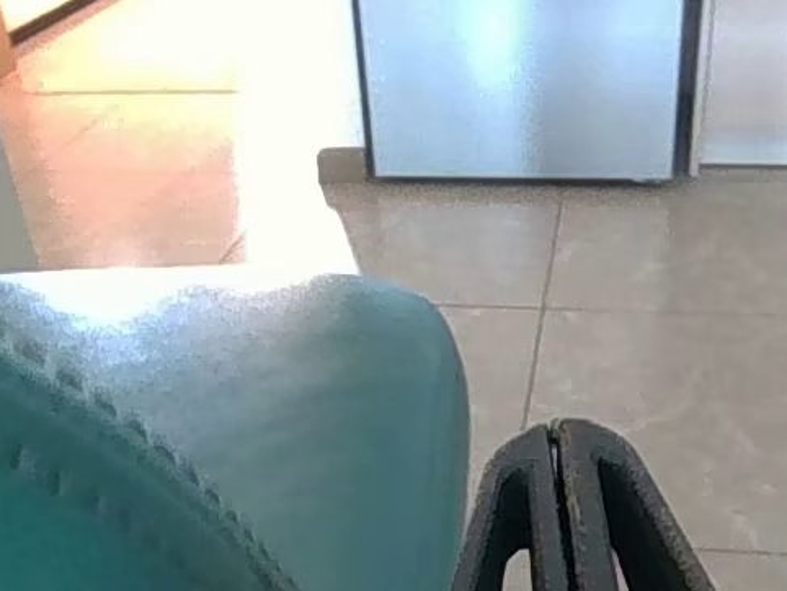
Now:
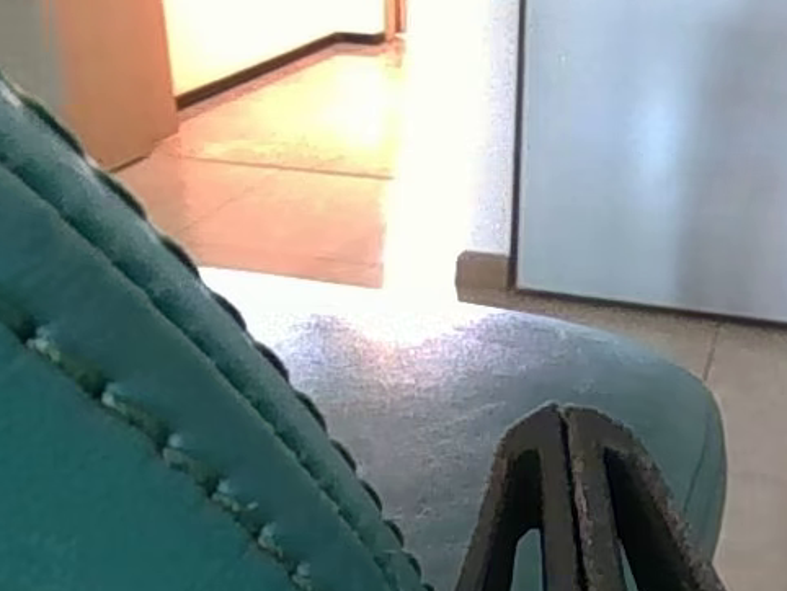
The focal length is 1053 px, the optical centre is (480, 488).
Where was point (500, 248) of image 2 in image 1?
[356, 142]
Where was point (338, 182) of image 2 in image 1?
[186, 100]
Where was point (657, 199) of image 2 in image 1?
[494, 82]
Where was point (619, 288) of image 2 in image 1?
[470, 167]
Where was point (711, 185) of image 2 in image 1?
[539, 61]
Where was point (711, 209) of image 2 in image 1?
[542, 84]
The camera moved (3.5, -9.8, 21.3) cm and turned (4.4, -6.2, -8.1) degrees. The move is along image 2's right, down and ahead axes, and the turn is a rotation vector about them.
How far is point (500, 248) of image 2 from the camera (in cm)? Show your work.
Match in image 1: (356, 142)
Lens distortion: small
Corrected for the turn = (356, 142) rotated by (-4.4, 6.2, 8.1) degrees = (515, 225)
Parallax in y = 225 - 248 = -23 px
Pixels from centre = 225 - 488 = -263 px
Depth = (focal length * move down - pixels from centre * move ahead) / parallax = (1053 * (-9.8) - (-263) * 21.3) / (-23) = (-10319.4 - (-5601.9)) / (-23) = -4717.5 / (-23) = 205.1 cm
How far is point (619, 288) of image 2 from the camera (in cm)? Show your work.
Match in image 1: (470, 167)
Lens distortion: small
Corrected for the turn = (470, 167) rotated by (-4.4, 6.2, 8.1) degrees = (622, 261)
Parallax in y = 261 - 288 = -27 px
Pixels from centre = 261 - 488 = -227 px
Depth = (focal length * move down - pixels from centre * move ahead) / parallax = (1053 * (-9.8) - (-227) * 21.3) / (-27) = (-10319.4 - (-4835.1)) / (-27) = -5484.3 / (-27) = 203.1 cm
